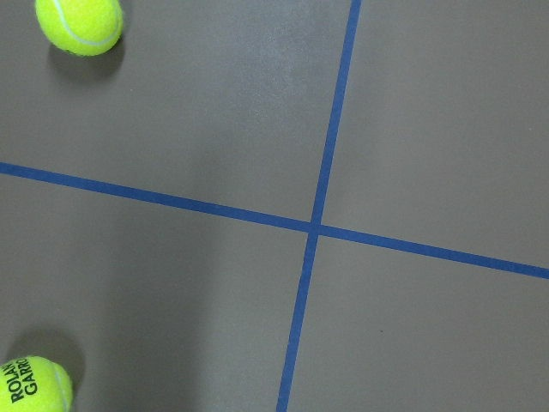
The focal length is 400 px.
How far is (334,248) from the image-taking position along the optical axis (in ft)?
1.246

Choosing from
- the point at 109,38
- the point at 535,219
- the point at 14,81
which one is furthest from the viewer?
the point at 535,219

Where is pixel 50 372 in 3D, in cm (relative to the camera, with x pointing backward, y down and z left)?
(-31.5, 13.3, 17.7)

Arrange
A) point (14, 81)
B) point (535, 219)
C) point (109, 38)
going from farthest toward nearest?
point (535, 219) → point (14, 81) → point (109, 38)

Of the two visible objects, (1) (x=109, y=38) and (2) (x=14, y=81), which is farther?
(2) (x=14, y=81)

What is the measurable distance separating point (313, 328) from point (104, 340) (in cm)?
19.1

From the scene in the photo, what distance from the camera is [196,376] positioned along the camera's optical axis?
14.20 inches

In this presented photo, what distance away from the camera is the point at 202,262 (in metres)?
0.369

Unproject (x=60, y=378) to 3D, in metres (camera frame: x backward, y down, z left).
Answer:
(-0.320, 0.139, 0.172)

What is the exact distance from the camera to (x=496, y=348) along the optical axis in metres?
0.386

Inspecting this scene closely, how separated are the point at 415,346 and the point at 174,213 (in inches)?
10.28

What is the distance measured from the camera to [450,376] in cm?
38.0

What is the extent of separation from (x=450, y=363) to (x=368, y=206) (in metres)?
0.170

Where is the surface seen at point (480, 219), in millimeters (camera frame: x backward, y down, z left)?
(-393, 14, -205)

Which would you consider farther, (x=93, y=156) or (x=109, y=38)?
(x=93, y=156)

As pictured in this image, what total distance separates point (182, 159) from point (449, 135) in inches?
10.39

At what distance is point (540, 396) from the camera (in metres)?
0.386

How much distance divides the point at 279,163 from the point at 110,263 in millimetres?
181

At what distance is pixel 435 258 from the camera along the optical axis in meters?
0.387

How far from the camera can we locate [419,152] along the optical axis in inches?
15.44

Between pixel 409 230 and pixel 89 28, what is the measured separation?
338mm

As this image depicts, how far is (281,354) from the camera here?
0.368 meters
